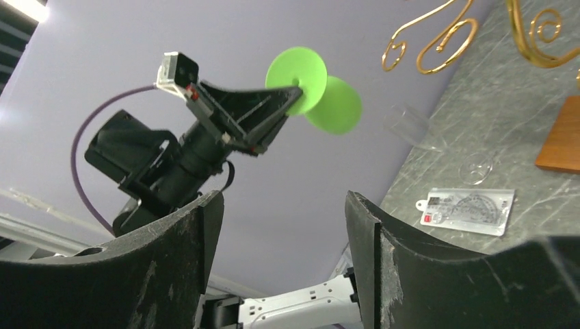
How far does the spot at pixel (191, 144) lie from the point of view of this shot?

344 mm

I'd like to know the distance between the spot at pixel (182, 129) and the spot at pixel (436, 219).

580 mm

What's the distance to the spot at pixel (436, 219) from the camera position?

589 mm

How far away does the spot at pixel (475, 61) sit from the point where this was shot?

704 mm

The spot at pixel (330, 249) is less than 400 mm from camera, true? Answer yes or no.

no

